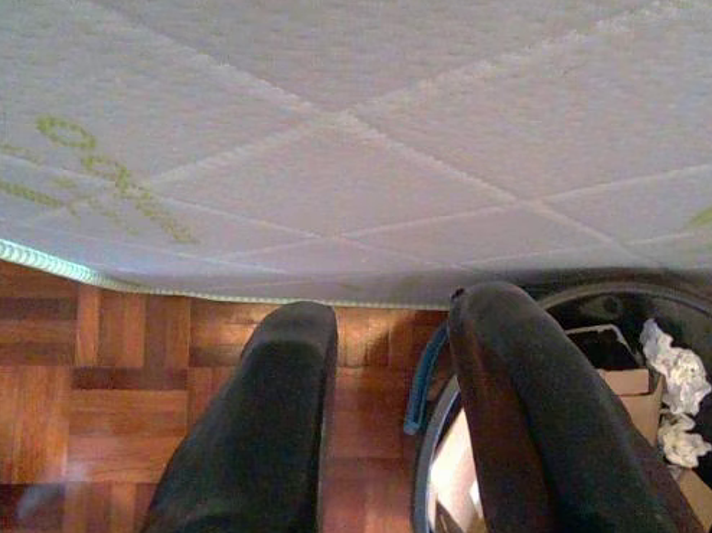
Q: Checking: how far is the mattress at 397,113 from my camera right now? In cm, please.
A: 16.9 cm
Q: If you measured straight from the surface at 244,123 to the mattress at 397,113 with a ruler, what would you get? In cm, please.
A: 4.7 cm
Q: Straight-line distance, the surface at 670,395 to the surface at 410,56? In cm, please.
A: 44.7 cm
Q: Compute the depth of the surface at 101,324 in camera coordinates. In cm, please.
A: 64.7 cm
Q: Estimate the true distance between the surface at 225,179 and the surface at 116,529. In cm, please.
A: 54.9 cm
Q: Give the depth of the surface at 227,319 relative to the camera. In cm, please.
A: 65.8 cm
Q: Tell me how far it is between the surface at 227,319 and the surface at 101,324. In cm, please.
A: 13.7 cm
Q: Which of the surface at 225,179 or the surface at 410,56 is the shorter distance from the camera?
A: the surface at 410,56
